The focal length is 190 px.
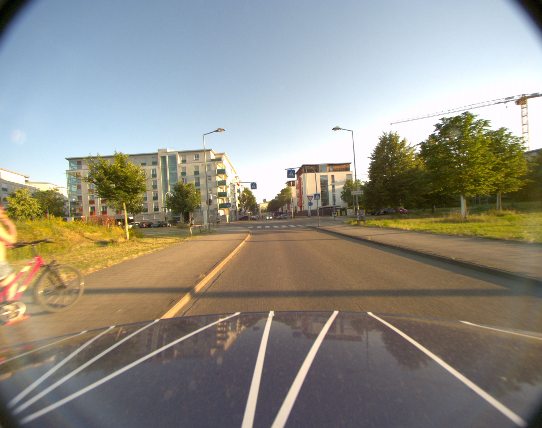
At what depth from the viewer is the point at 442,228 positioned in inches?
437

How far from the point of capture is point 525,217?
16457 mm

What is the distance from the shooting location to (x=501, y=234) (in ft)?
27.7

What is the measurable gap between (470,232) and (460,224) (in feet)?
17.0

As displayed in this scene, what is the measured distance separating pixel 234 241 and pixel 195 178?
41.5 meters

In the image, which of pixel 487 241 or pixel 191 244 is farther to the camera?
pixel 191 244

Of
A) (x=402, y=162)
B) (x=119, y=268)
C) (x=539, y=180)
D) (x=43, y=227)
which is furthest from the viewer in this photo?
(x=539, y=180)

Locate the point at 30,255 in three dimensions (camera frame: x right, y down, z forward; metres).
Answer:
(-3.26, 0.53, 2.57)

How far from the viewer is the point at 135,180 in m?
11.1

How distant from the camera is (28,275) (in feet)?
8.70

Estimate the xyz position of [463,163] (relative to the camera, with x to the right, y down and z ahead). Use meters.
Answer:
(14.14, -3.89, 14.03)

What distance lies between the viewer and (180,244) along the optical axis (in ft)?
35.7

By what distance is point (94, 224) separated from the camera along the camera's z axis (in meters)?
13.8

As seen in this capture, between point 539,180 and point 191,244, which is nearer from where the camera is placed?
point 191,244

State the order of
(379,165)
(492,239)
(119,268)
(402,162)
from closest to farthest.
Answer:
(119,268), (492,239), (402,162), (379,165)

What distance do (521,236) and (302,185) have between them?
163 feet

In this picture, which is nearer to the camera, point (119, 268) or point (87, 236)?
point (119, 268)

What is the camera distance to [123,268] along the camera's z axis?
6.08 m

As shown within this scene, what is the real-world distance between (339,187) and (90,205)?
65338 millimetres

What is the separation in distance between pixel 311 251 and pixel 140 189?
10.1m

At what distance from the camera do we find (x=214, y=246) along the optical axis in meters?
9.75

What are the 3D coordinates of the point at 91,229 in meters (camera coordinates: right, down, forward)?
(-12.06, 0.87, 12.70)

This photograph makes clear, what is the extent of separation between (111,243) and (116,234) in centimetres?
349
